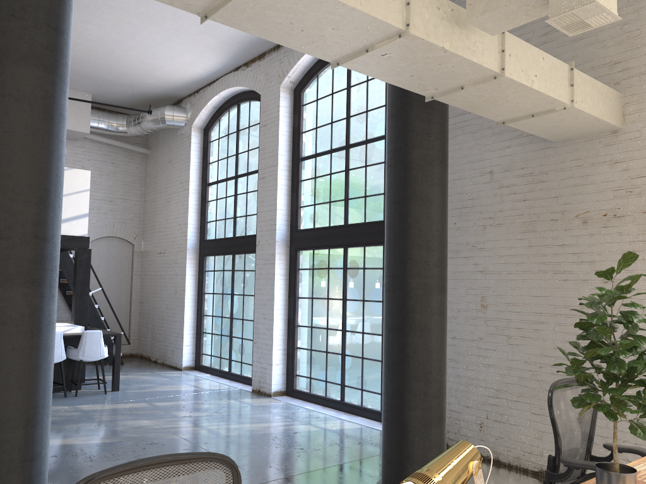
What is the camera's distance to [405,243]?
14.8 feet

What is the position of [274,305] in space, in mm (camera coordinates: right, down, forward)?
(-724, 831, 8397)

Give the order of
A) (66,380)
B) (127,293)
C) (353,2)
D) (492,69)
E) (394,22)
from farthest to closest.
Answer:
1. (127,293)
2. (66,380)
3. (492,69)
4. (394,22)
5. (353,2)

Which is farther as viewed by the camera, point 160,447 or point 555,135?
point 160,447

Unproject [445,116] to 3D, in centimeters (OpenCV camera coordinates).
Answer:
(102, -112, 467)

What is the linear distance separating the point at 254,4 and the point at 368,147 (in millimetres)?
4840

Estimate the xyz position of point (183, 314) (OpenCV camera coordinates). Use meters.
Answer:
(-2.69, 1.22, 10.76)

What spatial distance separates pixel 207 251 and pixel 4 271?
26.7ft

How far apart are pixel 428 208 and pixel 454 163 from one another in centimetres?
164

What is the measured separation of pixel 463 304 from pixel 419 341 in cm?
147

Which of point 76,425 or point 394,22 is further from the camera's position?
point 76,425

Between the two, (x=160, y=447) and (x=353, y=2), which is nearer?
(x=353, y=2)

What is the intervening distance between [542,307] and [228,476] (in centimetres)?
393

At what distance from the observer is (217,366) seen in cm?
1024

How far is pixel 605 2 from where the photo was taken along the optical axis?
258cm

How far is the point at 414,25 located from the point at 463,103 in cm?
121

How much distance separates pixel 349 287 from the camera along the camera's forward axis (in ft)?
24.9

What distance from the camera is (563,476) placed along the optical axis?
3.19 meters

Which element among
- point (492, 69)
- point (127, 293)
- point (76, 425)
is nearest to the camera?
point (492, 69)

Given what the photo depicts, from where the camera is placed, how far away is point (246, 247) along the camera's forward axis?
9592 mm

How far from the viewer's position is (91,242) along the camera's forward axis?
39.3 feet

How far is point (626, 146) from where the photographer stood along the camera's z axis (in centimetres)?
459

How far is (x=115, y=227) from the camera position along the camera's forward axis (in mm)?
12233
